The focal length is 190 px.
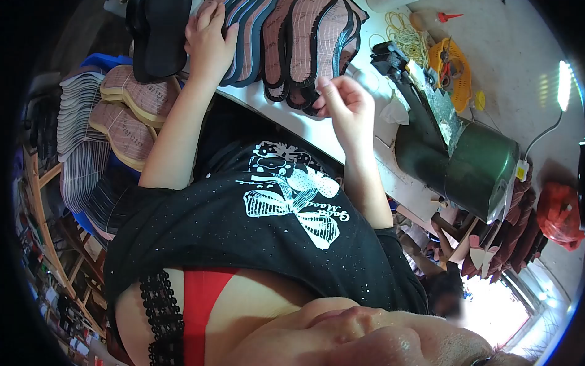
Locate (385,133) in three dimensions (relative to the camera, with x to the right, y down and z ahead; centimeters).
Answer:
(23.7, -12.9, 43.6)

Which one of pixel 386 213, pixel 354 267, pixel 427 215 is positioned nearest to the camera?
pixel 354 267

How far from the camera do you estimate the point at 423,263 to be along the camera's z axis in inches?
46.99

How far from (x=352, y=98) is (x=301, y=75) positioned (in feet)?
0.278

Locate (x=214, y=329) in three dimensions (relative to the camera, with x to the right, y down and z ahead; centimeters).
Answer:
(-6.4, 11.5, 10.8)

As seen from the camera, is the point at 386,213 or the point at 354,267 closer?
the point at 354,267

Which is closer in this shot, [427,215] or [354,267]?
[354,267]

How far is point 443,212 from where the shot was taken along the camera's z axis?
39.85 inches

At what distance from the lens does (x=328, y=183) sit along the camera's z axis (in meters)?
0.289

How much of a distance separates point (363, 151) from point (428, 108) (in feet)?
0.507

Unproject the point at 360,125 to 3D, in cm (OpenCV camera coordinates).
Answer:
(8.8, -7.5, 22.7)

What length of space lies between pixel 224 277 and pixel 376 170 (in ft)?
0.850

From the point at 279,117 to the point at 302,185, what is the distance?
16.3 centimetres

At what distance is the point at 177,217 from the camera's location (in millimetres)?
172

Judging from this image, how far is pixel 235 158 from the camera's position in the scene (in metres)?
0.319

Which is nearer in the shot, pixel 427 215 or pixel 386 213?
pixel 386 213

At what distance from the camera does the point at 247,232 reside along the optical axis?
17.9 centimetres

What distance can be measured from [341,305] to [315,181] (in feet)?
0.698

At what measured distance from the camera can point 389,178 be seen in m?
0.506

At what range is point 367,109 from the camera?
0.222 meters

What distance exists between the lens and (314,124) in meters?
0.388

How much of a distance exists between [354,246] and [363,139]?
5.52 inches

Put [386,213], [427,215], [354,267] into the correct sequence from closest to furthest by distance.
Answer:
[354,267]
[386,213]
[427,215]
